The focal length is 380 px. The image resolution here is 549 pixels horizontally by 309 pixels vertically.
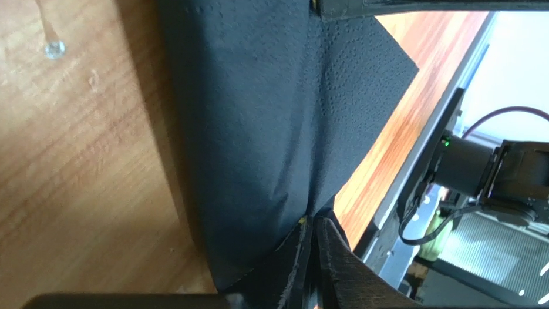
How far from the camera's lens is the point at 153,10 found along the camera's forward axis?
73mm

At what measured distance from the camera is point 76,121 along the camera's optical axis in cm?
6.9

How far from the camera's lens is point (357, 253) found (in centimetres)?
32.7

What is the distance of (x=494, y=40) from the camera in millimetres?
619

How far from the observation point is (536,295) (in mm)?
3566

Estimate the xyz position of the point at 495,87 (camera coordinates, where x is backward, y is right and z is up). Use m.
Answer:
(-0.664, 0.403, 0.124)

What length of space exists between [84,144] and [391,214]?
0.344 metres

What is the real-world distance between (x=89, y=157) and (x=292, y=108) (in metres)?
0.052

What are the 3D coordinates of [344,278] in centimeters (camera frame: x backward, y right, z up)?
(-8.4, 1.6, -2.8)

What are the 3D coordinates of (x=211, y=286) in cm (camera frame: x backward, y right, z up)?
(-12.7, -2.1, -4.4)

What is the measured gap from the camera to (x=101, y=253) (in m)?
0.083

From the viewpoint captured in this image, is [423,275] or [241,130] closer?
[241,130]

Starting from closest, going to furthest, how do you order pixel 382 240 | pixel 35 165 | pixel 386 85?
pixel 35 165 < pixel 386 85 < pixel 382 240

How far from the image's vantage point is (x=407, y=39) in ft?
0.701

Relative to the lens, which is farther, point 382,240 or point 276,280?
point 382,240

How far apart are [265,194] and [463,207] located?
405mm

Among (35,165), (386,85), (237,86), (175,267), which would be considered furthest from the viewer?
(386,85)

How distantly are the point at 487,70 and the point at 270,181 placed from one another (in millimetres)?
686

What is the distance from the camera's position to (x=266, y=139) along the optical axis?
0.100m

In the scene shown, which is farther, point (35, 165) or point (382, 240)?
point (382, 240)

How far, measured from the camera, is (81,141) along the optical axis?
0.231 feet

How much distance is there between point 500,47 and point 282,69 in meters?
0.671

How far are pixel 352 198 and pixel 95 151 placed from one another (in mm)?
187
